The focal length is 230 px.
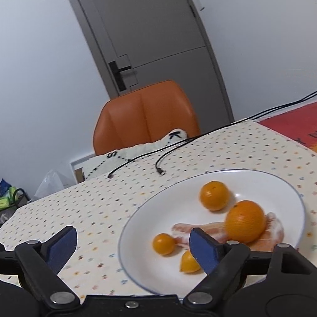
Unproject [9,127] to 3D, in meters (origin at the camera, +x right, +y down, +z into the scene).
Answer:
(-1.193, -0.275, 1.617)

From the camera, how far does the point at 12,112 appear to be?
1.590 m

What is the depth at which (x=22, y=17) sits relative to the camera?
1374 mm

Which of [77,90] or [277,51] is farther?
[77,90]

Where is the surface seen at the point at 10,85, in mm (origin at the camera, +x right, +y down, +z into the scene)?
(-1144, -604, 1524)

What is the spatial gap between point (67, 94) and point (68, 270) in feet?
5.239

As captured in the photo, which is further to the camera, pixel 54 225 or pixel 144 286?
pixel 54 225

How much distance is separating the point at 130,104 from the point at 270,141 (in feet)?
2.301

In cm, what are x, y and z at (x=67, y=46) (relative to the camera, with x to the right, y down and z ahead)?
(-65.1, -85.6, 152.4)

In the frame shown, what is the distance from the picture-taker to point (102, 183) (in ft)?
1.806

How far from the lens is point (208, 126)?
73.21 inches

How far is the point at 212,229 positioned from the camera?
23.7cm

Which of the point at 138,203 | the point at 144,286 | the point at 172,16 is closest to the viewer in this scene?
the point at 144,286

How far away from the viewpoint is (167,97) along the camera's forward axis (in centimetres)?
93.3

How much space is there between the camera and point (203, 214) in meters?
0.300

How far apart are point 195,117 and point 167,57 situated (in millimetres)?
1007

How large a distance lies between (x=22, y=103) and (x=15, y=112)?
0.101 metres

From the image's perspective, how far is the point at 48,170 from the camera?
177.1cm

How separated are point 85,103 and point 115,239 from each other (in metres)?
1.537

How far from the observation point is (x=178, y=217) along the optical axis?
30.5 centimetres

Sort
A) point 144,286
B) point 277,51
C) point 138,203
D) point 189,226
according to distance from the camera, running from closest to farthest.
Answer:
point 144,286
point 189,226
point 138,203
point 277,51

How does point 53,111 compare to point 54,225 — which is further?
point 53,111

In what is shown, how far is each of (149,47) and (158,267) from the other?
65.82 inches
